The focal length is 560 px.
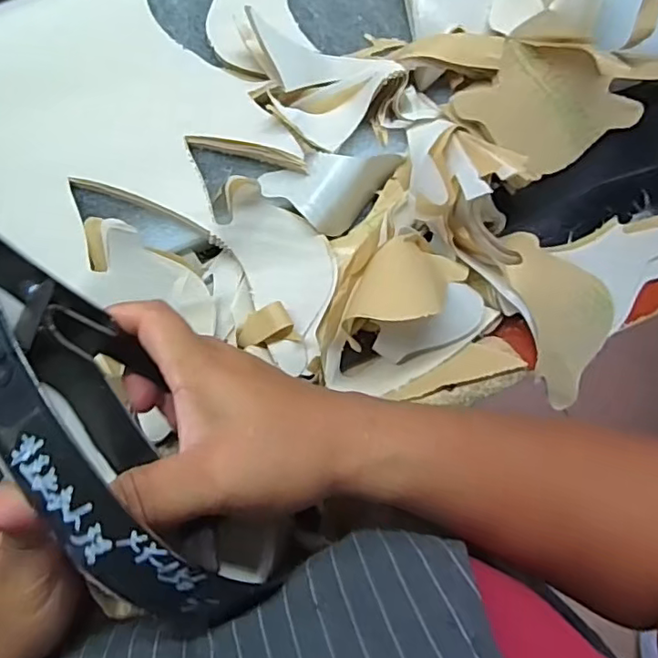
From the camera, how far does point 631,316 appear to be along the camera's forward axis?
1.657ft

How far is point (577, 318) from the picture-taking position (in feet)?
1.588

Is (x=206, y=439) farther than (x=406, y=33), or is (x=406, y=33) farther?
(x=406, y=33)

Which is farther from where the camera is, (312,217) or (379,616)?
(312,217)

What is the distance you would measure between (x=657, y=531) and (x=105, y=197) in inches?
16.70

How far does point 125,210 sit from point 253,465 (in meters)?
0.312

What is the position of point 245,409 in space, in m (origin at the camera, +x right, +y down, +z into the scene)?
(-0.037, 0.032, 0.236)

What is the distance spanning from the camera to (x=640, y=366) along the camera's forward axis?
5.912ft

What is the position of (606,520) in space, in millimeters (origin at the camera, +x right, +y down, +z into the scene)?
(115, 79, 272)

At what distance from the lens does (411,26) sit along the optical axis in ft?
1.609

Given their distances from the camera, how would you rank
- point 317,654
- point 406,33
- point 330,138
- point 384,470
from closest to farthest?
point 317,654 → point 384,470 → point 330,138 → point 406,33

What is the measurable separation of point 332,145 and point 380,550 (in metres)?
0.313

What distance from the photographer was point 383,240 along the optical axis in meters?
0.446

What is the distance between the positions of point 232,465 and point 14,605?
0.339 feet

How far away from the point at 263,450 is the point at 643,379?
180.8 cm

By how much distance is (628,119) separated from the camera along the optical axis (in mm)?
521

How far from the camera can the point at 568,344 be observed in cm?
48.6

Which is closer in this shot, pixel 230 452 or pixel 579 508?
pixel 230 452

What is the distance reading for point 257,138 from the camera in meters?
0.446

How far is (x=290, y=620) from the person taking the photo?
23.5 cm

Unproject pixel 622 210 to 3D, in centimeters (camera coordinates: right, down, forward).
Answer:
(24.5, -10.6, 51.4)

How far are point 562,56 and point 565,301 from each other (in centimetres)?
20.1

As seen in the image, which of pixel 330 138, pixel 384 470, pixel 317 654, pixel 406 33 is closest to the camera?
pixel 317 654
